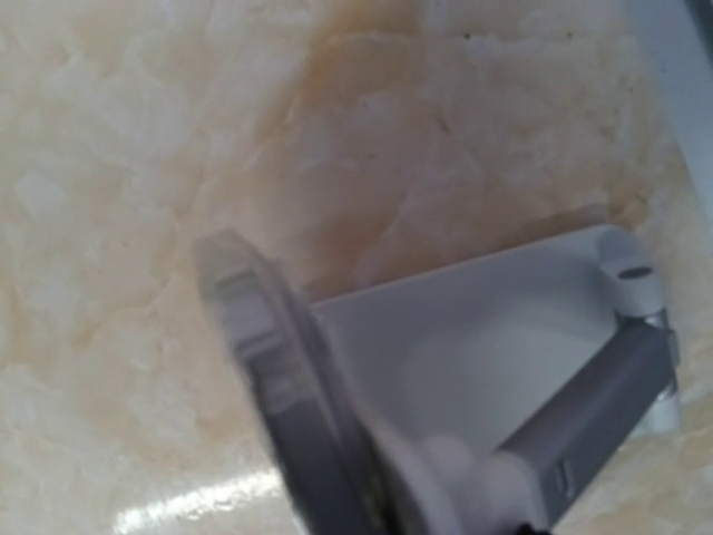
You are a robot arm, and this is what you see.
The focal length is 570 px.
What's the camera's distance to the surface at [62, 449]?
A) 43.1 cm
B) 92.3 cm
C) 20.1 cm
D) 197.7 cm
C
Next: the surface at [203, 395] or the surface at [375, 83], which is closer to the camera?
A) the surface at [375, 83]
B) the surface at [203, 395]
A
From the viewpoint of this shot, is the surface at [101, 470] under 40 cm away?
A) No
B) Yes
B
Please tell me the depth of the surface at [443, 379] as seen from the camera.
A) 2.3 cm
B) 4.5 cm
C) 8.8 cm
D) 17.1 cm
D
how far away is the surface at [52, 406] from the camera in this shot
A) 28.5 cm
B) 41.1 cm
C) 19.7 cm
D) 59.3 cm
C
